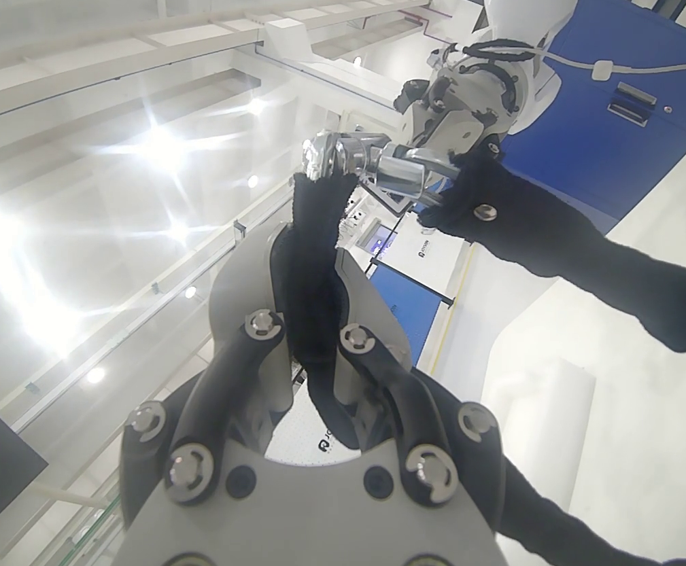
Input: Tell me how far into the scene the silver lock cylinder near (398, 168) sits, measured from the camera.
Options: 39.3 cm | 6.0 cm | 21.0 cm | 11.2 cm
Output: 11.2 cm
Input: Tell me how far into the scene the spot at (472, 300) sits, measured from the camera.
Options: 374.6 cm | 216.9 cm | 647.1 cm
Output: 374.6 cm
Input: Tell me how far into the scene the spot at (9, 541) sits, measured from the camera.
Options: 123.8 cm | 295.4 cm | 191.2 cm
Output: 295.4 cm
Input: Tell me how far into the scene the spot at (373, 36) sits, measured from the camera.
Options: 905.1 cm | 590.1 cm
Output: 590.1 cm
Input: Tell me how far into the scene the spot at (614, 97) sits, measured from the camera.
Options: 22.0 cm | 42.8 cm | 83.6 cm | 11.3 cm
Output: 83.6 cm
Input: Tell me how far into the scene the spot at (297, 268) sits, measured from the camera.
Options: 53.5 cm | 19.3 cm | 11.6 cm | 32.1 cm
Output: 11.6 cm
